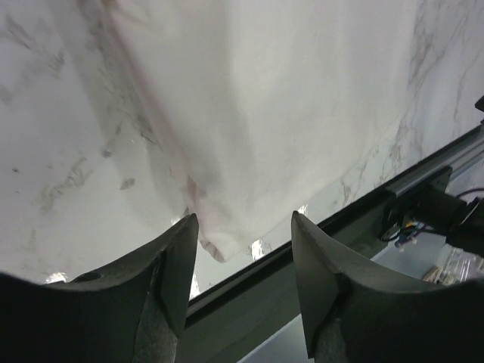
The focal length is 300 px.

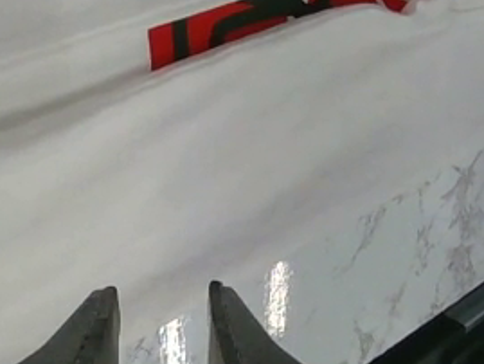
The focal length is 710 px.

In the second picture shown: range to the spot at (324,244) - 38.5 centimetres.
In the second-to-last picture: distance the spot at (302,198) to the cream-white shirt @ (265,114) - 7.6 centimetres.
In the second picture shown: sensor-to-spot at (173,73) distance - 26.2 centimetres.
